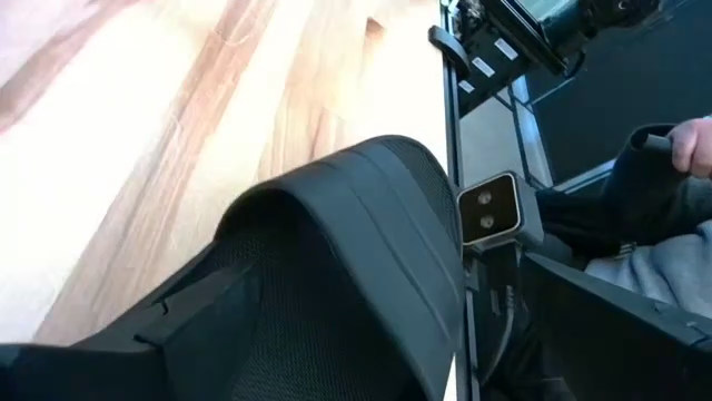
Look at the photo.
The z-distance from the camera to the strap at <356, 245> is 120 mm.
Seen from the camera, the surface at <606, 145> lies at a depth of 2708 mm.
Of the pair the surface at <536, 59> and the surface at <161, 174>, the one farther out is the surface at <536, 59>.
